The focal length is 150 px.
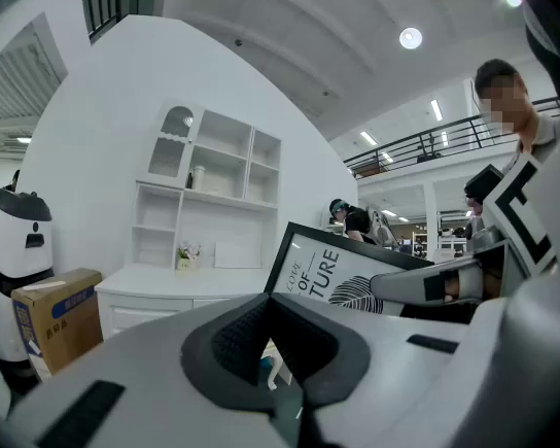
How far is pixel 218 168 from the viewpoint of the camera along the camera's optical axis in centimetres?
115.0

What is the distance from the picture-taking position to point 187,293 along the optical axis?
0.53 meters

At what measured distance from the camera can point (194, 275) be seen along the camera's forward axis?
77.8 centimetres

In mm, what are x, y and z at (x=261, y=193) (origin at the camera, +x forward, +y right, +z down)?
(1366, -160, -278)

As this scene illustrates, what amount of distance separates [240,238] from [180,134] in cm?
87.6

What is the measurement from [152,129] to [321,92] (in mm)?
4845

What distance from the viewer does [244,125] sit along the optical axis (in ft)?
3.47

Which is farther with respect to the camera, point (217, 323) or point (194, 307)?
point (194, 307)

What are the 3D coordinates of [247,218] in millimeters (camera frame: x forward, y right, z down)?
(1286, -273, -43)

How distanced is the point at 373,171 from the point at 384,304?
462.6 centimetres

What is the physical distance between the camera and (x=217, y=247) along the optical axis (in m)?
1.11

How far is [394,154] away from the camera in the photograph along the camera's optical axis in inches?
144.96

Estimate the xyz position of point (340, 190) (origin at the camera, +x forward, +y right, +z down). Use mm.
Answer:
(2078, 843, -469)

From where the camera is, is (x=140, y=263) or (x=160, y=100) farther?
(x=160, y=100)

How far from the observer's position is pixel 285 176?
152.5 cm

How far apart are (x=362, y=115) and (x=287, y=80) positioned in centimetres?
228.3

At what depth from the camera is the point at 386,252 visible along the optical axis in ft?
0.50

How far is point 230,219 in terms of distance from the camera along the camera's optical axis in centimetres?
120.1

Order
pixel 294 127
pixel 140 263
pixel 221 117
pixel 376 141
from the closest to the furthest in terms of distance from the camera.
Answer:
pixel 140 263, pixel 221 117, pixel 294 127, pixel 376 141

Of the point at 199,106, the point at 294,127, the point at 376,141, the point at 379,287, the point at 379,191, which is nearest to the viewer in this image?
the point at 379,287

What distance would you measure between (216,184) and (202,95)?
0.89 m

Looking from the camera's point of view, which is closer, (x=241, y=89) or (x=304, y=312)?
(x=304, y=312)

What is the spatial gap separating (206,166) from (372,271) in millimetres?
1259
